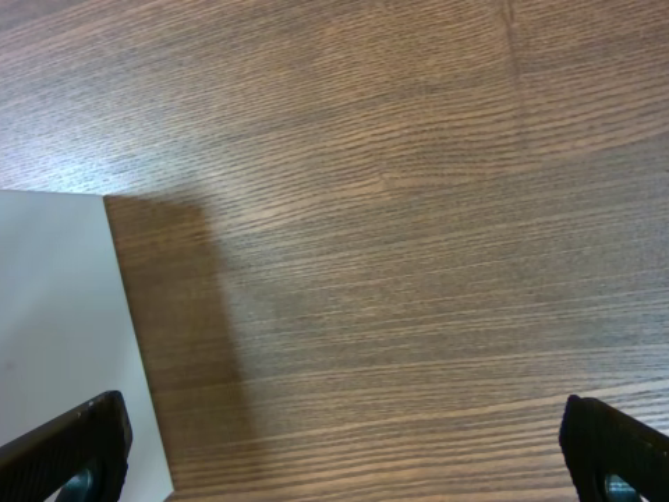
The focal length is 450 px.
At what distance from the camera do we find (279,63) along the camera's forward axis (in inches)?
9.72

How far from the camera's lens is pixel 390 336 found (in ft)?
0.806

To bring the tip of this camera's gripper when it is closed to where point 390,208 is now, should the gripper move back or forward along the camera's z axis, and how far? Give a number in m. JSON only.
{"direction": "forward", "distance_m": 0.146}

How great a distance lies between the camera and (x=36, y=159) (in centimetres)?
28.4

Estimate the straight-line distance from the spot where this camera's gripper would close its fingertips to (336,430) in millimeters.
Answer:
175

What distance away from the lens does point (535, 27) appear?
0.715 feet

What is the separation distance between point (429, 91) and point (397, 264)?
92 millimetres

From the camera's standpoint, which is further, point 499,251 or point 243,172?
point 243,172

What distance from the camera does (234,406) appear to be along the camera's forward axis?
269mm

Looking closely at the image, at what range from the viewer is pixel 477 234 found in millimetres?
232

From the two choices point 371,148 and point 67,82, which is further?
point 67,82

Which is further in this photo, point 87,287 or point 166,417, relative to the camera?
point 166,417

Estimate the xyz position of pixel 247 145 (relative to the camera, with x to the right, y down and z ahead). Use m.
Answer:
(-0.048, -0.059, 0.254)

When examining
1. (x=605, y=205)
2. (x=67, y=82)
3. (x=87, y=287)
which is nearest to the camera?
(x=605, y=205)

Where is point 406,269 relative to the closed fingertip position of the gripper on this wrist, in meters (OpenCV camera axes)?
(0.034, -0.024, 0.146)

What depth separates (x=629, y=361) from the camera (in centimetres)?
22.1

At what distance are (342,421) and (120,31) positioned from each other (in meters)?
0.258

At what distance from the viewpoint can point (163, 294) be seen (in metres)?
0.273

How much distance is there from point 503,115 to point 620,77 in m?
0.057

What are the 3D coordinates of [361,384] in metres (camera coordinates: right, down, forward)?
(0.016, 0.074, 0.252)

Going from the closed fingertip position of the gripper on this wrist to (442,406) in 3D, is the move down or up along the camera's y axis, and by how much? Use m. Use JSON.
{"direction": "down", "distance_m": 0.050}

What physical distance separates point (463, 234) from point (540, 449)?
0.121 meters

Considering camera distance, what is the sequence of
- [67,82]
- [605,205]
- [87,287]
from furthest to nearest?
1. [67,82]
2. [87,287]
3. [605,205]

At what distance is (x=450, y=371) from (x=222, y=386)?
13.3cm

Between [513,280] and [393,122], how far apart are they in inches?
4.09

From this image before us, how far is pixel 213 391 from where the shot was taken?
271 millimetres

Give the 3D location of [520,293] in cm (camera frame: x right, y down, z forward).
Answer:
(9.7, 2.2, 22.9)
